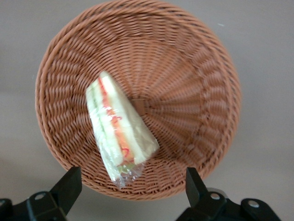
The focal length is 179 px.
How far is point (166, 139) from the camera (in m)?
0.303
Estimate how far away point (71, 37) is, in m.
0.239
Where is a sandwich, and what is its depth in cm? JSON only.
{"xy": [119, 134], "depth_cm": 20.5}
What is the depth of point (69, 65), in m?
0.266
